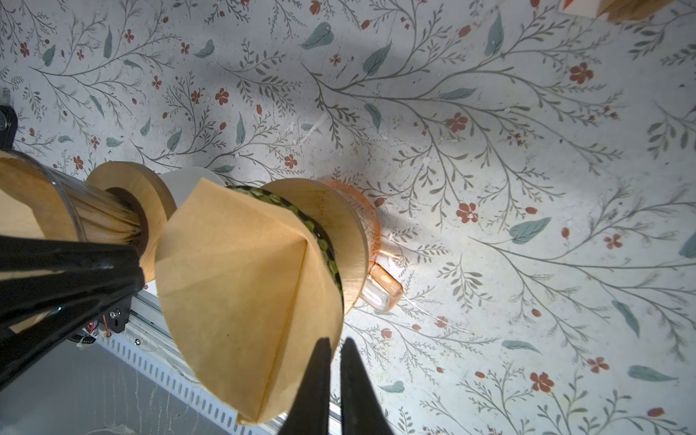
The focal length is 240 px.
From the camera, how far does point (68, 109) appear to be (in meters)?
0.32

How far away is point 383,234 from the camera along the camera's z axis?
0.25m

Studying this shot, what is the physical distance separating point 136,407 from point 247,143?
437mm

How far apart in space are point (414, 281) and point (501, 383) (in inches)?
4.80

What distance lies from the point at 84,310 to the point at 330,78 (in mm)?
233

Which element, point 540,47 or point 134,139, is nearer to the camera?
point 540,47

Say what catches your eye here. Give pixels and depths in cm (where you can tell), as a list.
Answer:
- dripper [339,226]: 15.3 cm
- brown paper coffee filter [241,287]

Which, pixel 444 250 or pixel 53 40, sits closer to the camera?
pixel 444 250

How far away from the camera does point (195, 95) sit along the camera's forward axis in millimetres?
270

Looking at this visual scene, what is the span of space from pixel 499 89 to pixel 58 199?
0.31m

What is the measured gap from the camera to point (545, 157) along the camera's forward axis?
209 mm

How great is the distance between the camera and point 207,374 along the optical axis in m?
0.11

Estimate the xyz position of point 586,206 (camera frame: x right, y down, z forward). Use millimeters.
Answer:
(194, -9, 209)

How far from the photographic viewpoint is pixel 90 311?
0.298 ft

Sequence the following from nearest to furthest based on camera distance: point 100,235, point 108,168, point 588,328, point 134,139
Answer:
point 100,235 < point 108,168 < point 588,328 < point 134,139

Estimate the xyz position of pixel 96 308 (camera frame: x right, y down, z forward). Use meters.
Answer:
(-0.099, 0.033, 0.092)

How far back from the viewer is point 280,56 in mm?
242

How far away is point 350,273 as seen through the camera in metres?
0.16
